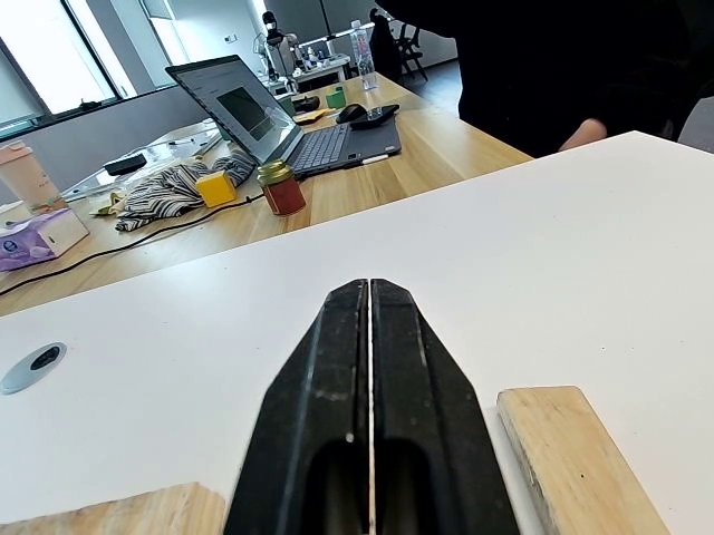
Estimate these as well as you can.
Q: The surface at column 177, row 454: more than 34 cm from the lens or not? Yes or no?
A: No
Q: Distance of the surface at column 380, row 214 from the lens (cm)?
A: 39.8
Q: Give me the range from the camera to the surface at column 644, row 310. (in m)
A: 0.206
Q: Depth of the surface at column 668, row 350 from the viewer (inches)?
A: 7.1
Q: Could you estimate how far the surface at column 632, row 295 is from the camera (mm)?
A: 218
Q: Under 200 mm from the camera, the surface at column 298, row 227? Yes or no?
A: No
